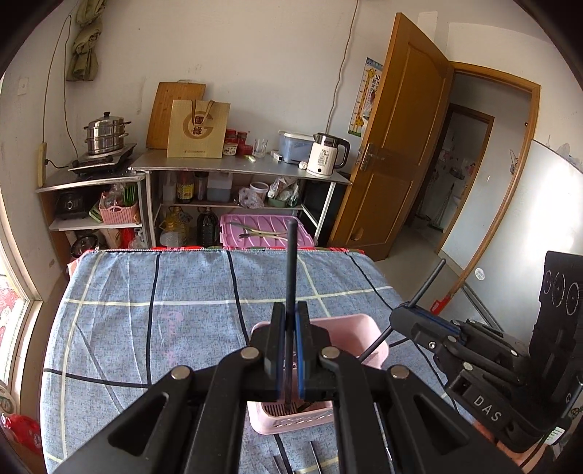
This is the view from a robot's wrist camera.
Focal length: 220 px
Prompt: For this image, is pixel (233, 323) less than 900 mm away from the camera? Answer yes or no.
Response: yes

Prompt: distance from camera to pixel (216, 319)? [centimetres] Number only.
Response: 36.1

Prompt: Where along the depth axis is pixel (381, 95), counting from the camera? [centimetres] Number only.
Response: 96.9

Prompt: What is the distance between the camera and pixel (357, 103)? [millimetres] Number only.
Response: 1397

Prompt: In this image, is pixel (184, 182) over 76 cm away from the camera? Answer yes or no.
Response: yes

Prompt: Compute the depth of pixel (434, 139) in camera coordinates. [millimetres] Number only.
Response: 1360

